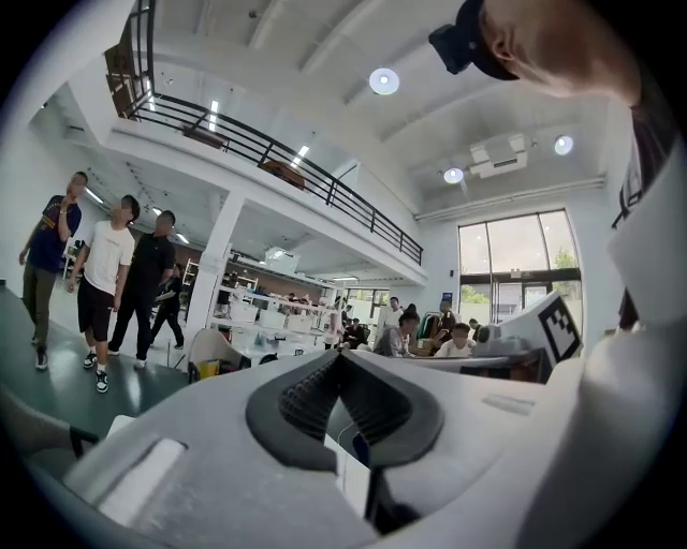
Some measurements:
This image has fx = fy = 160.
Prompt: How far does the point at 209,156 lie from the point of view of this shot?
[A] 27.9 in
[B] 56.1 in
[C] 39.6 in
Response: [B]

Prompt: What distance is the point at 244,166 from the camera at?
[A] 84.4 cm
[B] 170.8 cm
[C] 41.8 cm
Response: [B]

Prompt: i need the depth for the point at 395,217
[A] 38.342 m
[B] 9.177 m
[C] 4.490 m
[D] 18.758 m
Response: [C]

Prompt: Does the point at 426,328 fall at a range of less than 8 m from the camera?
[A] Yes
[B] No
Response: [A]

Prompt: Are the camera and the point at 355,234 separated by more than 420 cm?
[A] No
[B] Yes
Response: [A]

